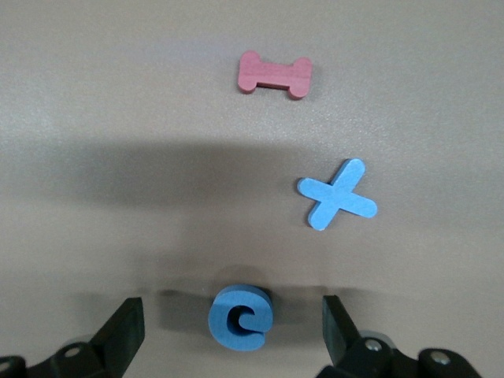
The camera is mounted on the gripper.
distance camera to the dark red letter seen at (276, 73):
0.134 metres
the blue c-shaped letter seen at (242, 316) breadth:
0.031 metres
